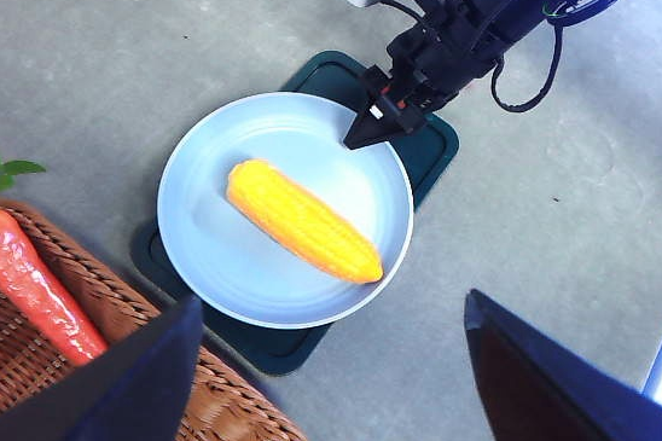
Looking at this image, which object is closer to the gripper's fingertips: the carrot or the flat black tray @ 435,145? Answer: the carrot
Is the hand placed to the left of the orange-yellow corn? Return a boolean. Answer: false
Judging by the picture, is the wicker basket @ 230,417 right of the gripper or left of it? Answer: left
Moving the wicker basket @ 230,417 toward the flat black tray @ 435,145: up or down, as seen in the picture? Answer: up
